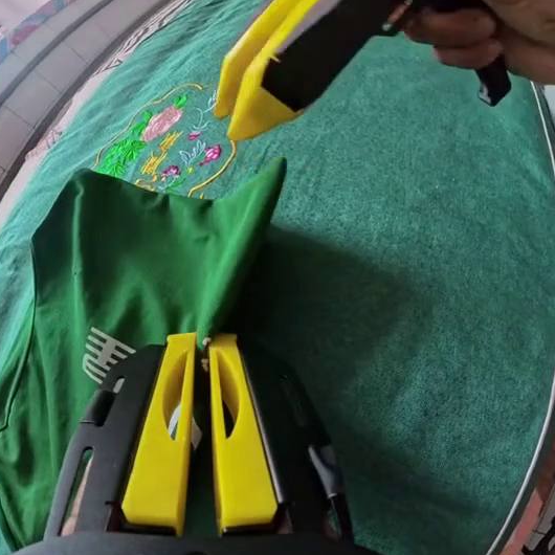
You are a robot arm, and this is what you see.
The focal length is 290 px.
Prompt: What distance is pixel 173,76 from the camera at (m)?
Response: Depth: 0.558m.

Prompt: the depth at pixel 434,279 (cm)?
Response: About 25.2cm from the camera.

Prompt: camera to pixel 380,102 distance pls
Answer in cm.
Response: Looks like 36.1cm.

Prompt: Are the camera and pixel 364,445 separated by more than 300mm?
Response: nope

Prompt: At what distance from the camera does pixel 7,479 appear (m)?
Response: The depth is 0.226m.

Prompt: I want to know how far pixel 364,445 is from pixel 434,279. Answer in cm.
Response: 15.2cm

